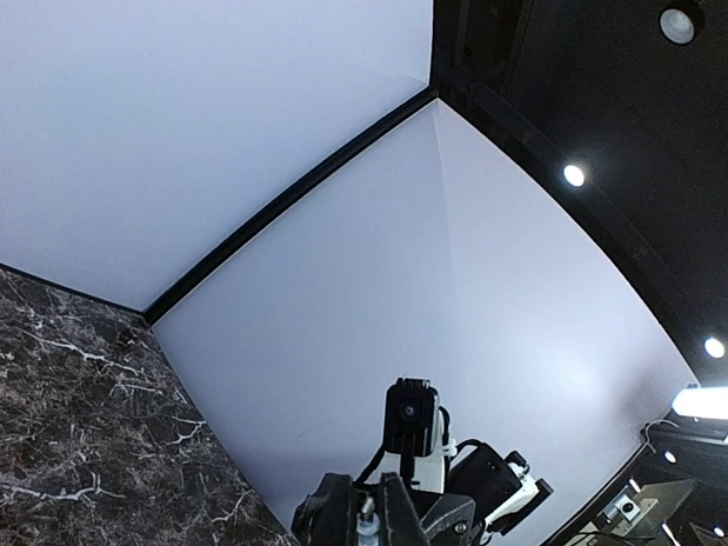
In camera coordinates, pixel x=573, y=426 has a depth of 75 centimeters.
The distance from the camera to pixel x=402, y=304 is 88 centimeters.
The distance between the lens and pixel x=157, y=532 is 41 centimeters.
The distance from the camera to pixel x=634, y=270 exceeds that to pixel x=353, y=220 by 116 centimeters.
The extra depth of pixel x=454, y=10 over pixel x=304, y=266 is 154 centimeters.
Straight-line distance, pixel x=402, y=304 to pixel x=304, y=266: 25 centimeters.
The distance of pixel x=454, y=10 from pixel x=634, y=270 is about 218 centimeters.
